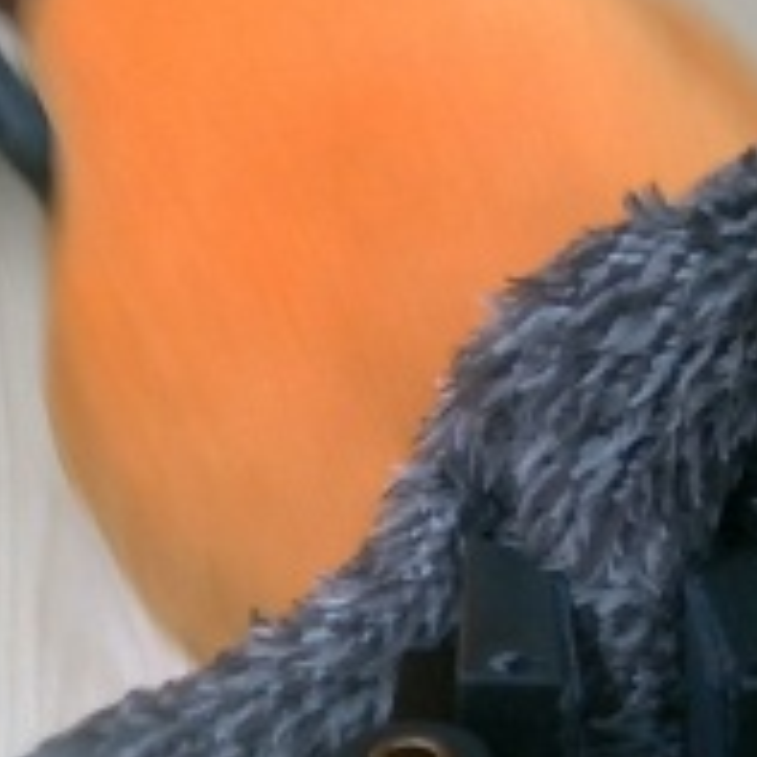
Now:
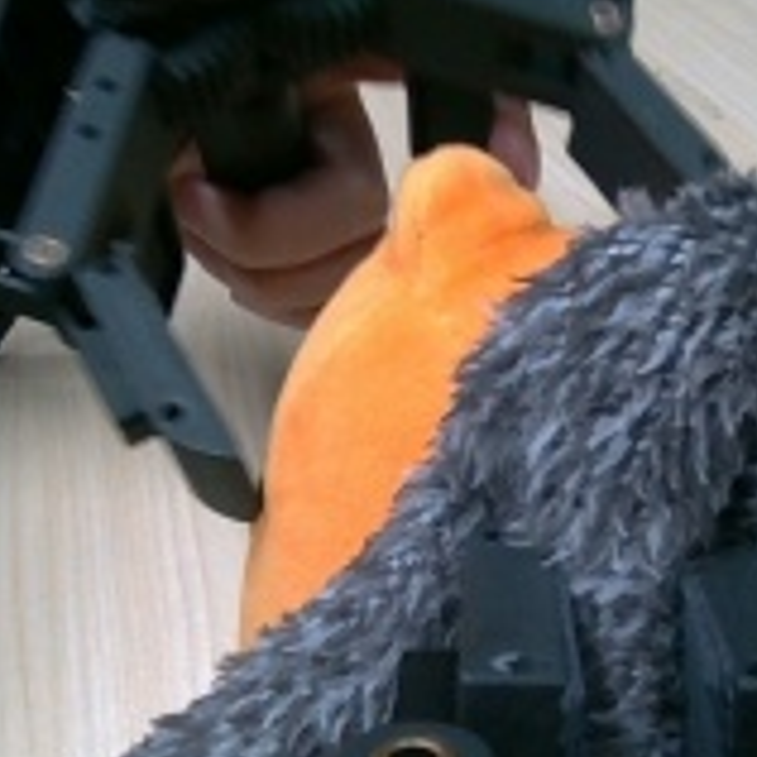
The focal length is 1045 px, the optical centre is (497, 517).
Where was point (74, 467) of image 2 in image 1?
out of view
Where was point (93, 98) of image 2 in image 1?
out of view
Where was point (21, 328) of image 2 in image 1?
out of view
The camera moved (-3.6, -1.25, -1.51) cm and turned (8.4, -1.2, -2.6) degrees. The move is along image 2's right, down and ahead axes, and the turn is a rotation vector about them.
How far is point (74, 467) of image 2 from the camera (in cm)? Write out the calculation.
In image 1: out of view, so can't triangulate
Estimated depth ~ 31.1 cm
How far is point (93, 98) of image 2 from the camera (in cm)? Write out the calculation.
In image 1: out of view, so can't triangulate
Estimated depth ~ 17.0 cm
